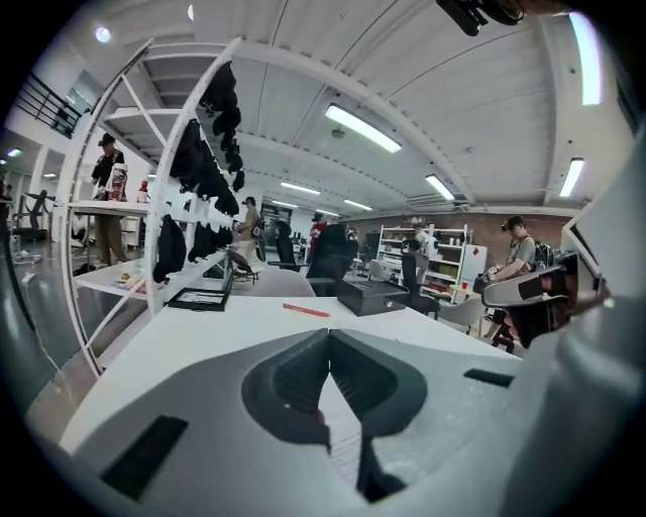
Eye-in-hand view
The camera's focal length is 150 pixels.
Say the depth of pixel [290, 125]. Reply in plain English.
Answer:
Somewhere near 6.9 ft.
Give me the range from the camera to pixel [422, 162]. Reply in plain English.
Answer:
About 8.0 ft.
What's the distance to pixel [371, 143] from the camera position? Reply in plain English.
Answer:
Depth: 7.7 ft.
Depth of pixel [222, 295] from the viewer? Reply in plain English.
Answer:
Somewhere near 1.3 ft.
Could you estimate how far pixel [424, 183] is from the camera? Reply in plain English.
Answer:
Approximately 10.6 ft.
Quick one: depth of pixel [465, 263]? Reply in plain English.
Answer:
Somewhere near 9.8 ft.
